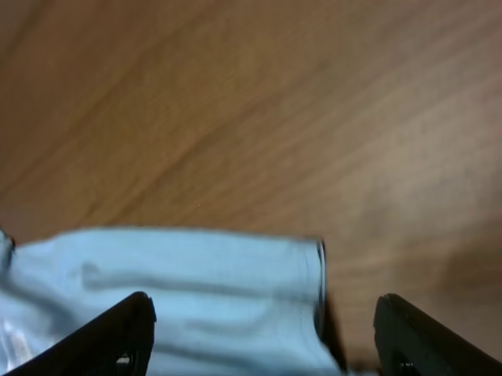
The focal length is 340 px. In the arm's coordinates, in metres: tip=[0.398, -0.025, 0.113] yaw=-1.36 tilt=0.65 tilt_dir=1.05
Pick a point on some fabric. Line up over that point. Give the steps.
Fabric: pixel (232, 285)
Spot straight below the gripper: (366, 244)
Gap right in the image ≈ -0.097 m
Gap up in the image ≈ -0.039 m
Image right, in the arm's axes = (cos(yaw), sin(yaw)) = (cos(-1.36), sin(-1.36)) = (0.209, -0.978)
Image up, in the arm's axes = (-sin(yaw), cos(yaw)) = (0.978, 0.209)
Move = gap right * image right + gap up * image up = -0.097 * (0.209, -0.978) + (-0.039) * (0.978, 0.209) = (-0.058, 0.087) m
Goal = tip + move = (0.398, -0.025) + (-0.058, 0.087) = (0.340, 0.062) m
Length of the move = sqrt((-0.058)^2 + 0.087^2) = 0.105 m
Lined up before moving (within 0.02 m)? 0.105 >= 0.02, so no
